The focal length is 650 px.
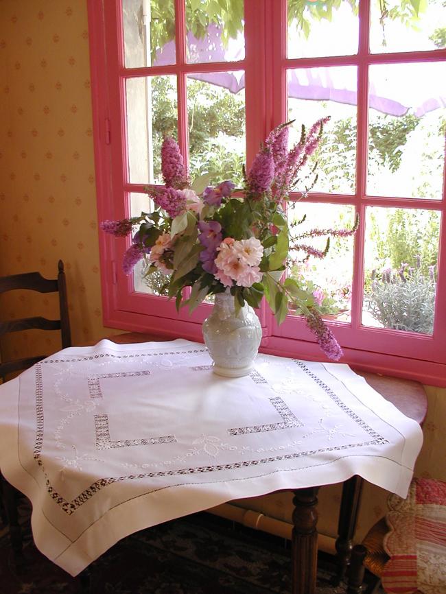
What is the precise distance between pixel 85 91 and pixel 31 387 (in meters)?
1.22

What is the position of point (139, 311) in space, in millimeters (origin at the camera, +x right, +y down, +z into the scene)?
(-329, 58, 2568)

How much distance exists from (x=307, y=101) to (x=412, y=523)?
1.28 metres

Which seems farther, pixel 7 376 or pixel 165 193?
pixel 7 376

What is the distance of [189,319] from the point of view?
2.42 meters

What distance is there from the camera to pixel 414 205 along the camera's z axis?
1935 mm

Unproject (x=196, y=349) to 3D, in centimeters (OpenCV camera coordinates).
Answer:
(-9, 18, 222)

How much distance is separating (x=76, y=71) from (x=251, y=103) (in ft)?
2.64

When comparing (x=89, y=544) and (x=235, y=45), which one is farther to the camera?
(x=235, y=45)

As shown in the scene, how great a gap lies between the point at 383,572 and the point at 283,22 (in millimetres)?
1608

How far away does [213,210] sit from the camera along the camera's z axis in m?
1.73

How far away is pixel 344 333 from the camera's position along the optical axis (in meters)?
2.12

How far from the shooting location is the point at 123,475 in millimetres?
1448

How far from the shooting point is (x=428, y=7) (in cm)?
183

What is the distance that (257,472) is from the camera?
1.46 m

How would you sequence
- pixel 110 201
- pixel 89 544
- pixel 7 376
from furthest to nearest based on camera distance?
1. pixel 7 376
2. pixel 110 201
3. pixel 89 544

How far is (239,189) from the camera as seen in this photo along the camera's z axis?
1.79 meters

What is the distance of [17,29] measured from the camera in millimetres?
2637

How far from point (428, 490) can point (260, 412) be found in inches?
19.9

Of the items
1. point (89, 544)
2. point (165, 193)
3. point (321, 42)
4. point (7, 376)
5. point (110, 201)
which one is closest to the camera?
point (89, 544)

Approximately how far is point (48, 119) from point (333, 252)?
4.36 ft

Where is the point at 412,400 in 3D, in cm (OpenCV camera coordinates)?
(54, 29, 185)
